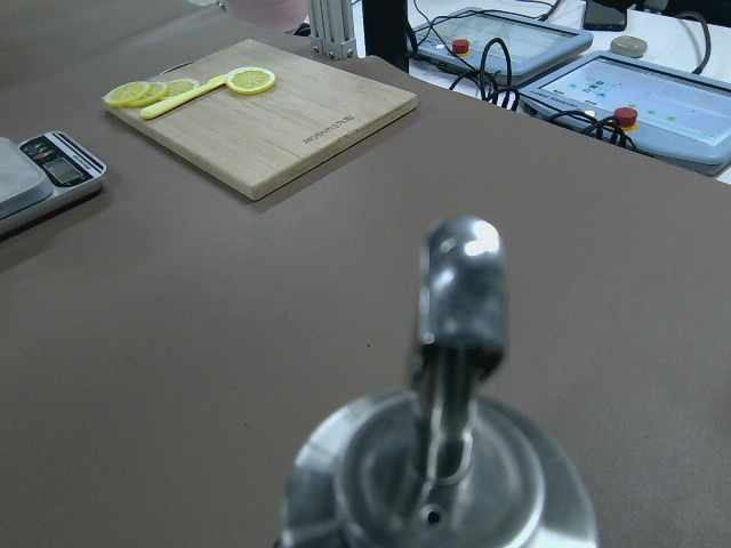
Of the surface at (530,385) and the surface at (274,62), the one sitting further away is the surface at (274,62).
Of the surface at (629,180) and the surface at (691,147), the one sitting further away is the surface at (691,147).
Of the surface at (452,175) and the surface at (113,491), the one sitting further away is the surface at (452,175).
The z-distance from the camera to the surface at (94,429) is 0.332m.
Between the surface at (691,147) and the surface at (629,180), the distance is 0.225m.
